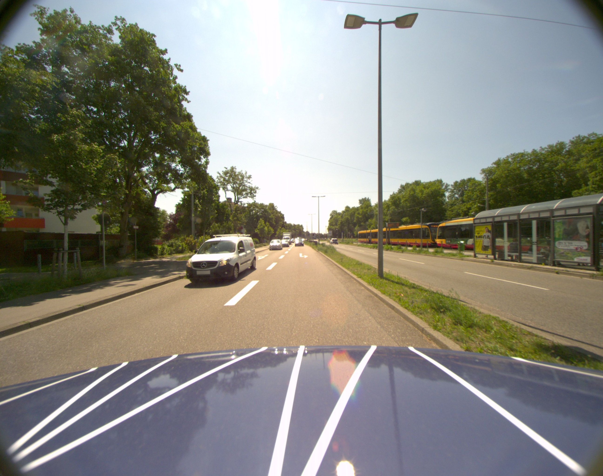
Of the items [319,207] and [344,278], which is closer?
[344,278]

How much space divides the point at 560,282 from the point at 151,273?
17.4 metres

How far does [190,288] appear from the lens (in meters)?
7.63

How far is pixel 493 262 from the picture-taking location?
1167 centimetres

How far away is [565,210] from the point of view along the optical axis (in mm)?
8809

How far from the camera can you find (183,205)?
3685 centimetres

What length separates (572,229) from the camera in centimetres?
856

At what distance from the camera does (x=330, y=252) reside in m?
20.5

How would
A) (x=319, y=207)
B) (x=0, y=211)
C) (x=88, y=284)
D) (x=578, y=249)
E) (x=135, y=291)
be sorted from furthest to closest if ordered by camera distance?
(x=319, y=207), (x=0, y=211), (x=578, y=249), (x=88, y=284), (x=135, y=291)

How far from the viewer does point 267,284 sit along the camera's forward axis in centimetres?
792

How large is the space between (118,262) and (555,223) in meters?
25.2

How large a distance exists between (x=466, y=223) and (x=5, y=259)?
119 feet

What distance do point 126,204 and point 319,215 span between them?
1029 inches

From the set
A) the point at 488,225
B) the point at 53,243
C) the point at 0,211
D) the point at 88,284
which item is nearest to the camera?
the point at 88,284

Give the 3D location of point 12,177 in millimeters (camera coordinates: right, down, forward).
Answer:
(-33554, -7276, 24511)

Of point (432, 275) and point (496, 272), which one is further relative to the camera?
point (496, 272)

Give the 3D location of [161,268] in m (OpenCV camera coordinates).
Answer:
(-8.65, 1.69, 12.97)

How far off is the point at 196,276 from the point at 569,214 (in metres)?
14.8

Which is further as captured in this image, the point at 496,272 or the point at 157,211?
the point at 157,211

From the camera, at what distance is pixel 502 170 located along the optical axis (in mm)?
54160

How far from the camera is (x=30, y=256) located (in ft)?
43.7

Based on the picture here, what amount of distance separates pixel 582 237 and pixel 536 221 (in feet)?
11.4

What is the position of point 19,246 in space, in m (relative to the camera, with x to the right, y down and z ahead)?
(-17.53, 0.35, 13.10)
